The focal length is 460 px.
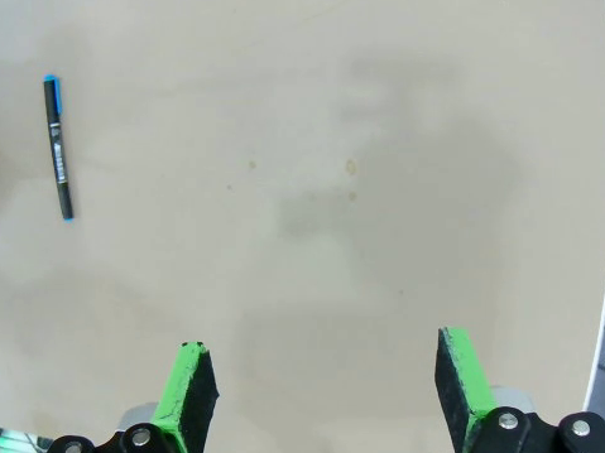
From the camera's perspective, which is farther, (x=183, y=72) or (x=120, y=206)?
(x=120, y=206)

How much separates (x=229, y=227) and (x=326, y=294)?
9.6 cm

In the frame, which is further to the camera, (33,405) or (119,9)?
(33,405)

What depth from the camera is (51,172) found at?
375mm

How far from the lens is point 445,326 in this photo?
14.54 inches

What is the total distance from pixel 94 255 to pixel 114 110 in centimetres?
13.1

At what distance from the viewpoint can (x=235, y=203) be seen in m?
0.36

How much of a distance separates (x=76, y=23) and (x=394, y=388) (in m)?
0.43

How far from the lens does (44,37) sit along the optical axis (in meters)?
0.35

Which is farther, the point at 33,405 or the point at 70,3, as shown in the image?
the point at 33,405

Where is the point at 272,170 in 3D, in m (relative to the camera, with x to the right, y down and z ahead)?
(-0.024, -0.043, 0.354)

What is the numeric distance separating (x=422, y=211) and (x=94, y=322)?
1.040 feet

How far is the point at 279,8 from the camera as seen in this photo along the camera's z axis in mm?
324

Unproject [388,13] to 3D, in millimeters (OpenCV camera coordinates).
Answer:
(63, -162, 316)

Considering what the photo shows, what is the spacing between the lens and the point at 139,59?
34.4 centimetres

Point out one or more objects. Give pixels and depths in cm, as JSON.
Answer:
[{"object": "pen", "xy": [59, 145], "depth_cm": 36.3}]

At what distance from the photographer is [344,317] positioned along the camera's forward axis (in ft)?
1.23

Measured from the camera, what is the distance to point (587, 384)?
0.37m
